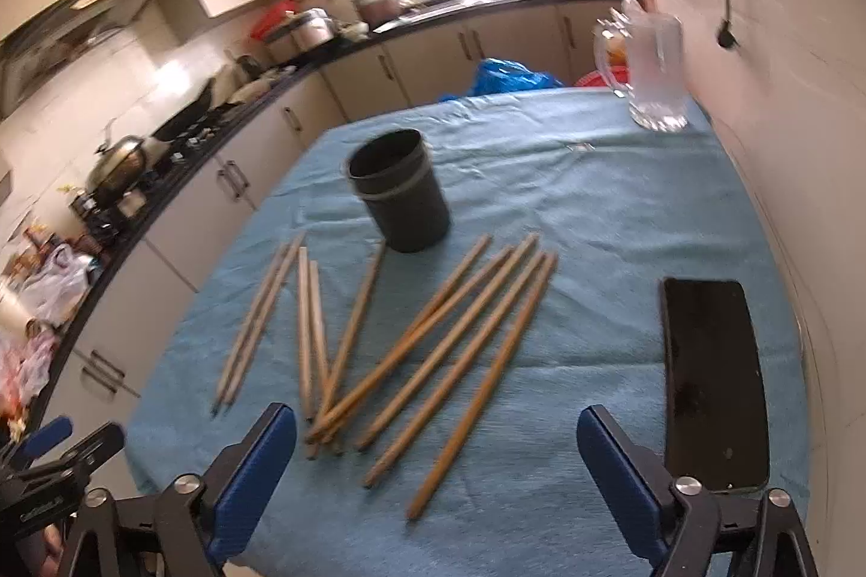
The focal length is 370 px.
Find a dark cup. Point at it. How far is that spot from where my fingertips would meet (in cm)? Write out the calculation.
Where the fingertips would meet: at (439, 405), depth ≈ 12.9 cm
Dark cup: at (400, 190), depth ≈ 30.8 cm
Forward = object depth - fingertip depth = 30.8 - 12.9 = 17.9 cm
Right of the fingertips ≈ -3.3 cm
Down from the fingertips ≈ -13.5 cm
Total distance = √(forward² + right² + down²) = √(17.9² + (-3.3)² + (-13.5)²) = 22.7 cm
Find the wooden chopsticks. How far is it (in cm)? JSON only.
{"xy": [450, 342], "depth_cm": 28.6}
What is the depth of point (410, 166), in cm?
30.0
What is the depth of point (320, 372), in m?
0.305
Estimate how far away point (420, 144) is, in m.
0.304
